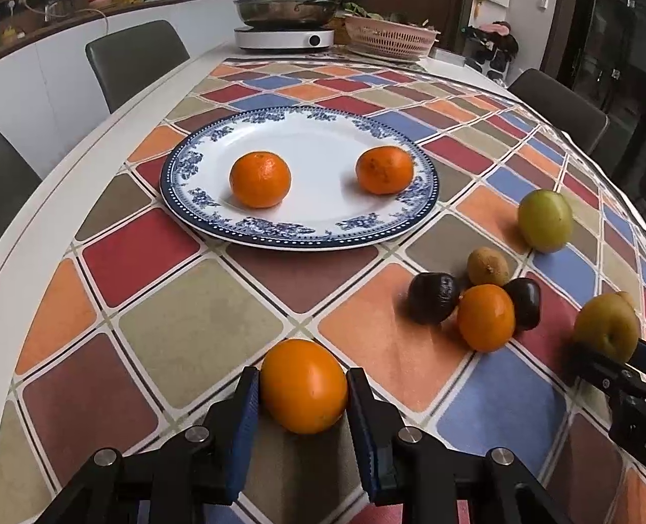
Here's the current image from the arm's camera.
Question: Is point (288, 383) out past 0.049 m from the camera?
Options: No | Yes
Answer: Yes

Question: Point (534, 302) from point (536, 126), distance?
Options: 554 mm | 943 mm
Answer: 554 mm

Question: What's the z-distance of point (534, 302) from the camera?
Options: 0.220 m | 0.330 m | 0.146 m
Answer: 0.146 m

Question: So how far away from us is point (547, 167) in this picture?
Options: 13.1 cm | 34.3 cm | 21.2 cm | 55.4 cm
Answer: 34.3 cm

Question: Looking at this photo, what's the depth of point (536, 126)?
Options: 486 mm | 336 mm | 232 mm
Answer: 486 mm

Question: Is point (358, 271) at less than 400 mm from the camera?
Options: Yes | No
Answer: Yes

